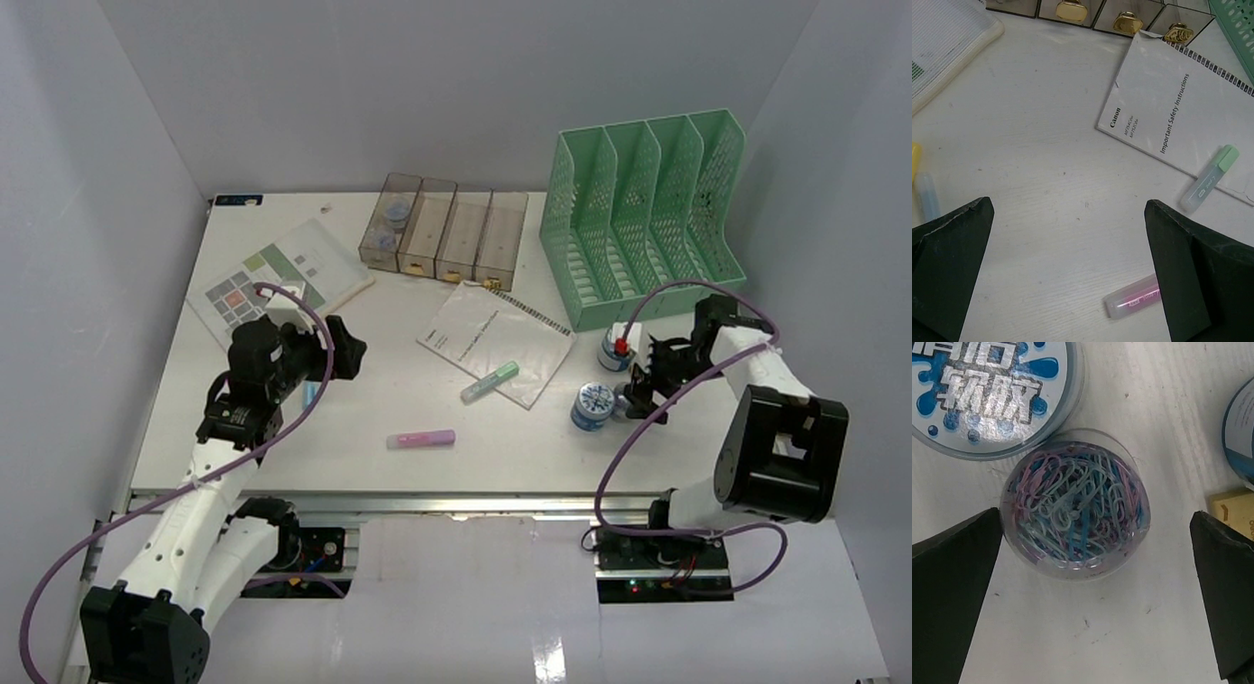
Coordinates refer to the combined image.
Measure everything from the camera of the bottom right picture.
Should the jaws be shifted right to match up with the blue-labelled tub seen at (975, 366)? Nope.
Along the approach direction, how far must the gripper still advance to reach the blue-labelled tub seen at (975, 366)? 1.4 cm.
